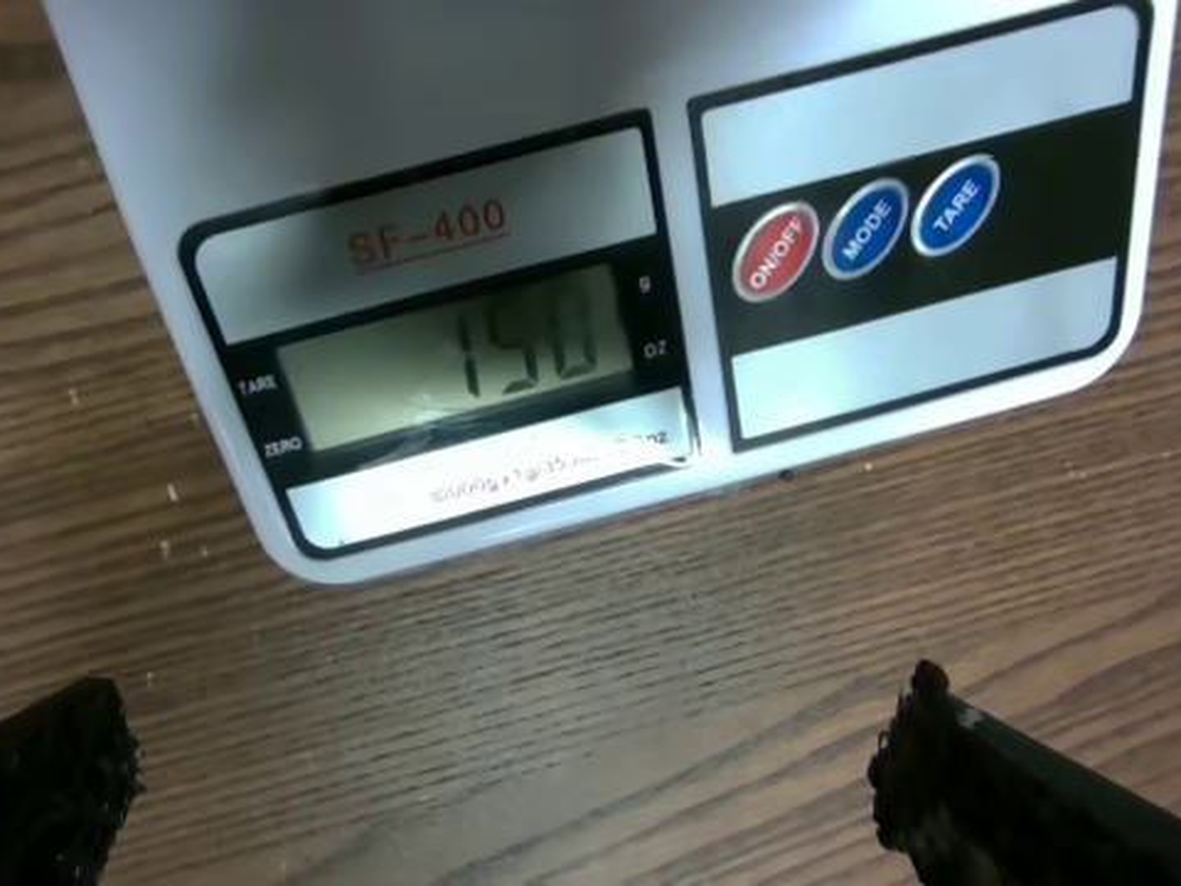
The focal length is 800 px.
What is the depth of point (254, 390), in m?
0.119
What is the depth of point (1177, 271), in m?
0.148
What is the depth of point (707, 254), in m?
0.119
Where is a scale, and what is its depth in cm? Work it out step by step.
Pixel: (596, 257)
Opposite edges: (156, 291), (1142, 291)
Apparent size = 1142 - 156 = 986 px
Real size ≈ 15.5 cm
Depth = focal length * real size / apparent size = 800 * 15.5 / 986 = 12.6 cm
